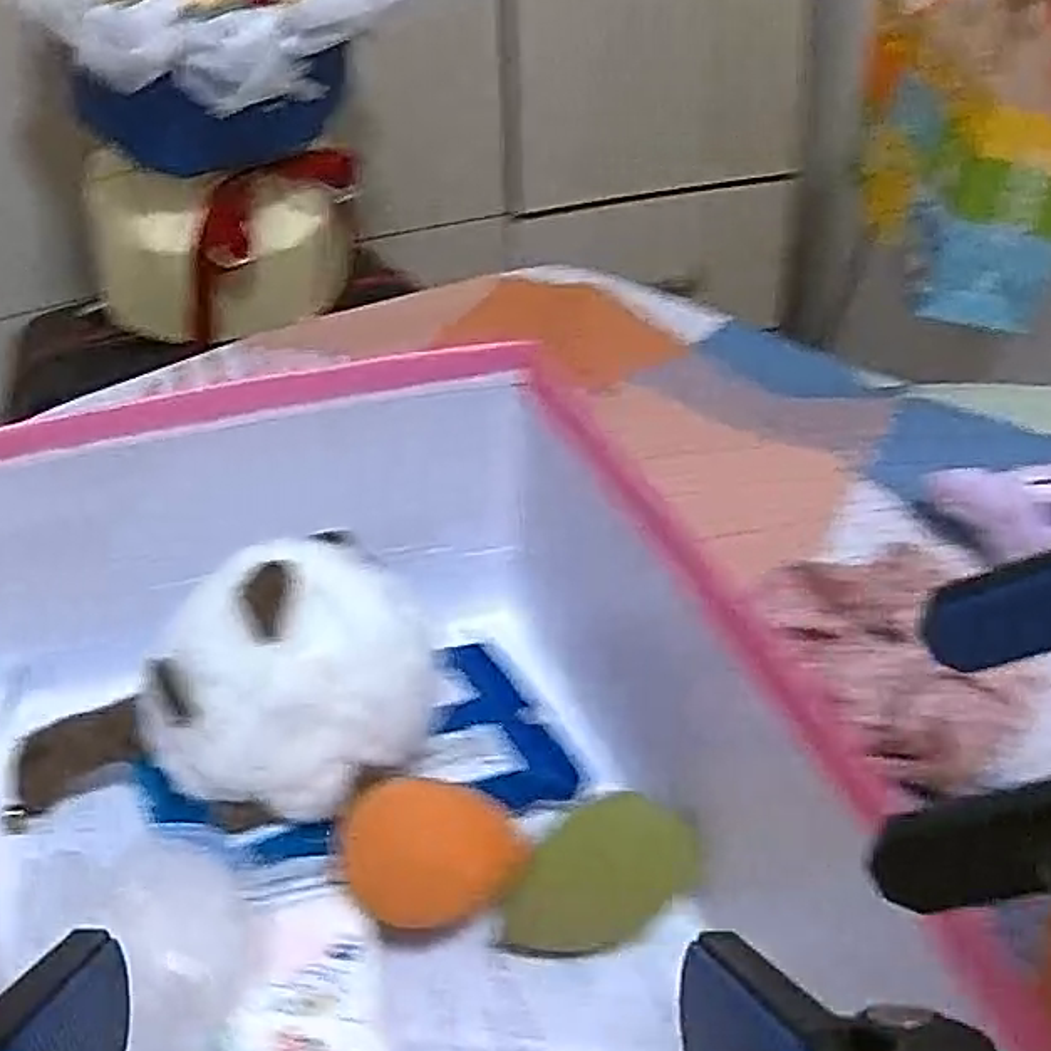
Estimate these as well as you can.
**Question:** Determine whether the orange sponge seen at (428, 849) is narrower than 30 mm. True or false?
**Answer:** false

**Question:** Okay, and how long is the green sponge seen at (624, 857)? Tell me briefly.
**Answer:** Best guess, 54 mm.

**Question:** will need to grip the white plush seen at (326, 698), how wide is it
Tell me briefly.
**Answer:** About 80 mm, judging by the image.

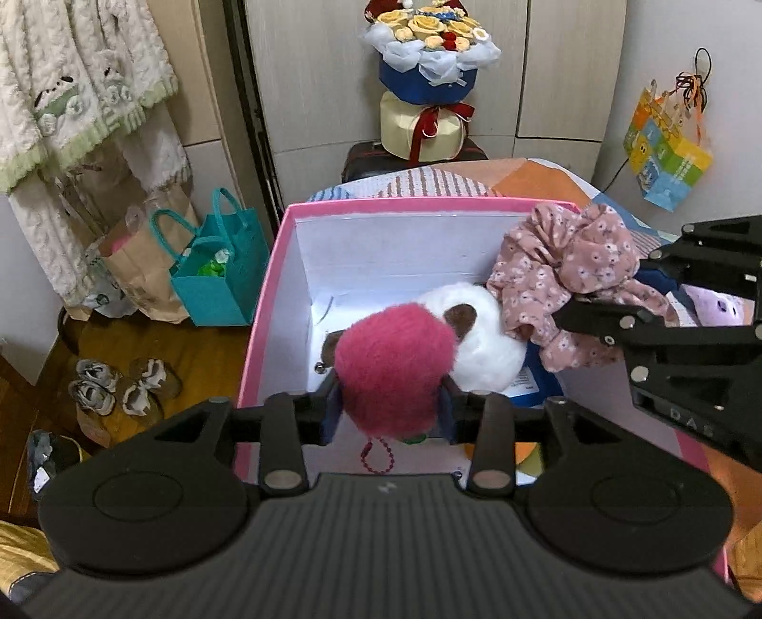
**Question:** Determine whether the pink pompom seen at (395, 355) is narrower than 60 mm. True or false?
**Answer:** true

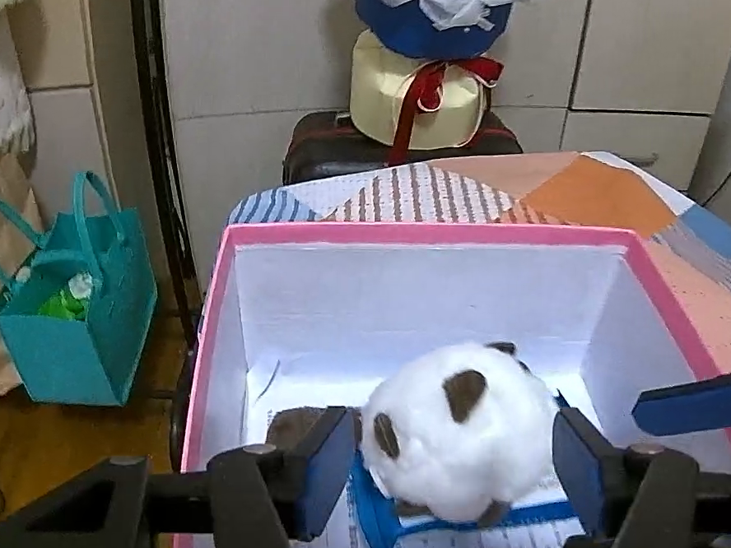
**Question:** Determine whether the white round plush seen at (451, 469) is narrower than 60 mm. True or false?
**Answer:** false

